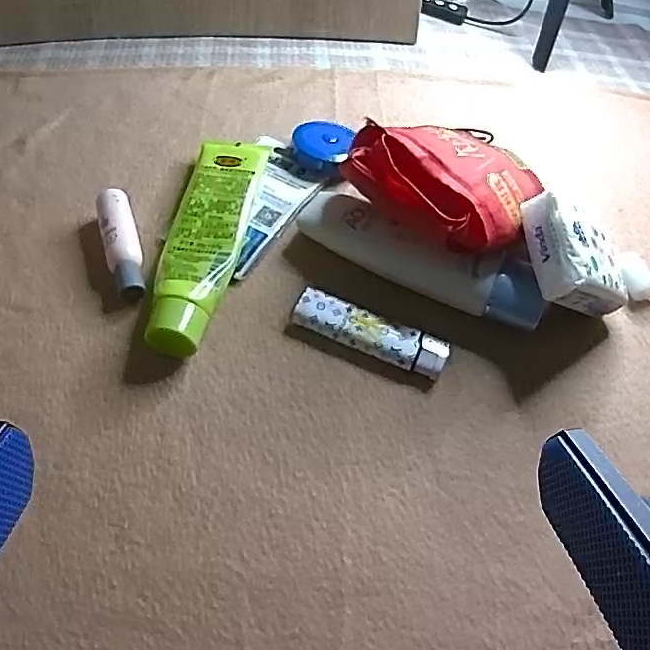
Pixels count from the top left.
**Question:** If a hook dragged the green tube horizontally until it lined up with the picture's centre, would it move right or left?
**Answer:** right

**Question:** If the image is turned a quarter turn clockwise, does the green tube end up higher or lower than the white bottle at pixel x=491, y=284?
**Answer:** higher

